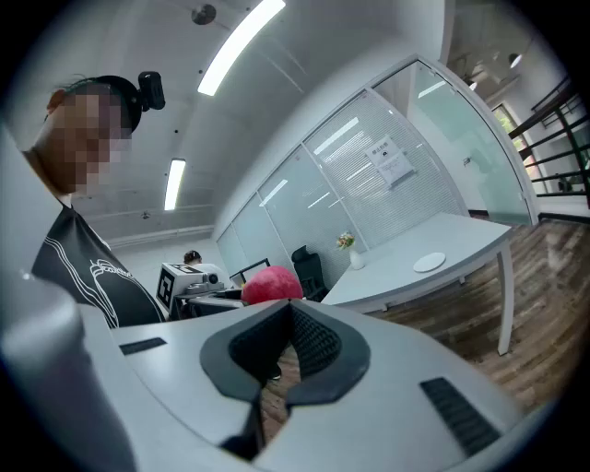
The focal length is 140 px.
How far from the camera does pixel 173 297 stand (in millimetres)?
160

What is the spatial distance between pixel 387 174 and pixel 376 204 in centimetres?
34.0

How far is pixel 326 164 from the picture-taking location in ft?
5.36

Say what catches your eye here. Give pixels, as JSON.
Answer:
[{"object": "apple", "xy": [272, 284]}]

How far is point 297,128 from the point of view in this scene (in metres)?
1.78

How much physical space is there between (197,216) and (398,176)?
4.71m

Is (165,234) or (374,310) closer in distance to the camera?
(374,310)

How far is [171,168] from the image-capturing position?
1550 mm

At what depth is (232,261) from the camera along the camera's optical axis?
340.0 centimetres

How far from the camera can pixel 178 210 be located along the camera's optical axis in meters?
3.16

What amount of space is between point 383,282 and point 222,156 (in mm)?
3545

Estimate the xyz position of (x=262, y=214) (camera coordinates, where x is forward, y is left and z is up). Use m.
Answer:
(2.452, 0.584, 0.346)

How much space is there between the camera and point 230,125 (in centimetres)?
214.0

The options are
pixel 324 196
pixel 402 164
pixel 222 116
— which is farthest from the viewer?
pixel 222 116

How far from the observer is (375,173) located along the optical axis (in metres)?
1.33

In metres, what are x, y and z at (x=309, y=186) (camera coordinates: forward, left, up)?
(1.833, -0.198, 0.638)

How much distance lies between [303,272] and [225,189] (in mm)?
2696

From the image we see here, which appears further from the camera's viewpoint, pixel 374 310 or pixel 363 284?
pixel 363 284
